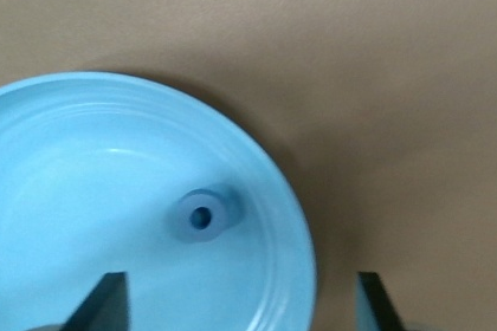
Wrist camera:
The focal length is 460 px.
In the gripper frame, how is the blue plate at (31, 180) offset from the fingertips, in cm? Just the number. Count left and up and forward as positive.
[10.6, 2.6, 5.9]
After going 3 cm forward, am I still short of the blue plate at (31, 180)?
yes
